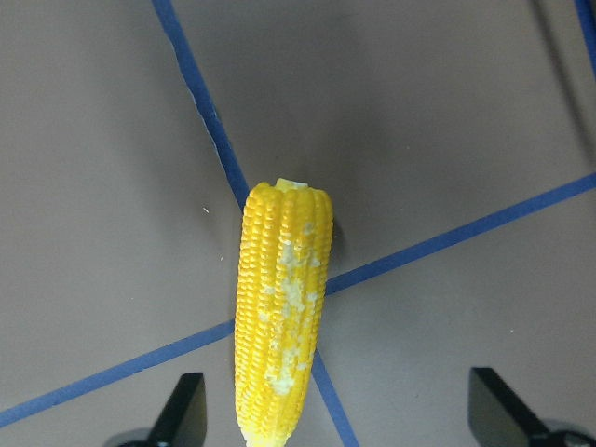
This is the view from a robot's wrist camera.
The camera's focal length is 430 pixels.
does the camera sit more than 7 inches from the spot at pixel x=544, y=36 yes
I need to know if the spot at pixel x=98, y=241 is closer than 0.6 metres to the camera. yes
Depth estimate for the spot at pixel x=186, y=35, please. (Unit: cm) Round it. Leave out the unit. 25
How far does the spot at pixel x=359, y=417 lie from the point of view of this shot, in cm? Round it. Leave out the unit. 30
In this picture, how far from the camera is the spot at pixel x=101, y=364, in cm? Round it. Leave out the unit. 28
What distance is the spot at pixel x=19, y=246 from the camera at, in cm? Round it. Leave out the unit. 26
